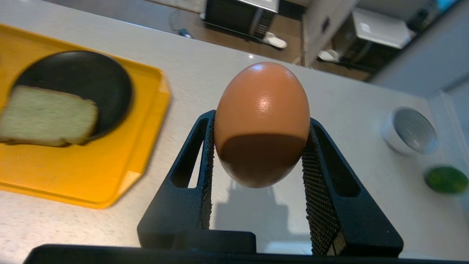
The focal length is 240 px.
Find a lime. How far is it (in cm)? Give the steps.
Pixel: (446, 180)
Opposite edges: (443, 193), (450, 166)
Apparent span = √((450 − 443)² + (193 − 166)²) = 28 px
Physical span ≈ 5.7 cm
Depth = focal length × physical span / apparent span = 240 × 5.7 / 28 = 48.9 cm
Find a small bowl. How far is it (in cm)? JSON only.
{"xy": [413, 130], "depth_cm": 50.8}
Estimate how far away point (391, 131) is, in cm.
51.4
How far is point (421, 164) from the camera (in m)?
0.546
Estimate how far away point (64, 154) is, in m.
0.385
